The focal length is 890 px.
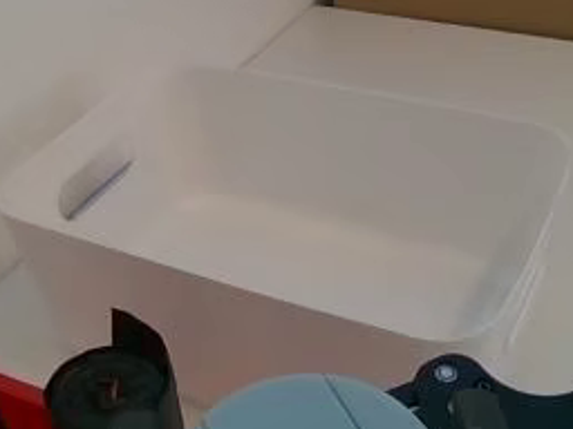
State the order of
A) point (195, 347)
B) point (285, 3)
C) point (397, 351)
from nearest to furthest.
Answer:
1. point (397, 351)
2. point (195, 347)
3. point (285, 3)

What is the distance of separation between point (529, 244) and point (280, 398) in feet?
1.31

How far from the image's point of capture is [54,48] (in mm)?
625

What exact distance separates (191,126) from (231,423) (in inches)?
18.81

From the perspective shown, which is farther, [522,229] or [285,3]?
[285,3]

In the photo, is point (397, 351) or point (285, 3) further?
point (285, 3)

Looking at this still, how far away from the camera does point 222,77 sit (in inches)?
23.87

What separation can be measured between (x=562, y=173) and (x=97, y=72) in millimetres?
356

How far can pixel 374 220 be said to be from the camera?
24.19 inches

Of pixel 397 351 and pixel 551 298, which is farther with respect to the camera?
pixel 551 298

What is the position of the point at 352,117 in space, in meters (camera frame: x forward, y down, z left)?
(0.578, -0.064, -0.043)

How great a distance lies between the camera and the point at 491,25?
0.88 metres

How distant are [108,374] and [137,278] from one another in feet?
0.47

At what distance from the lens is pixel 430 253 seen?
60.4cm

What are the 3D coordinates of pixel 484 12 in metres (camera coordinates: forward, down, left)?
(0.874, -0.203, -0.198)

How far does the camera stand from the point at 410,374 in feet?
1.34

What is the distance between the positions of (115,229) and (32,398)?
0.19 m

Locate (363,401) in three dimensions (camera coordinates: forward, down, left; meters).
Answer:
(0.175, 0.036, -0.015)

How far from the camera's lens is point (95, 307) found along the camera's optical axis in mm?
506

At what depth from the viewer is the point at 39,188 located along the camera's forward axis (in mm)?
546

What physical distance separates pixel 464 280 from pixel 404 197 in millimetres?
67

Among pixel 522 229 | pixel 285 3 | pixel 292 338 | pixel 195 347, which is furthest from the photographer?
pixel 285 3

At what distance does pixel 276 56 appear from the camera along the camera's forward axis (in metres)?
0.87
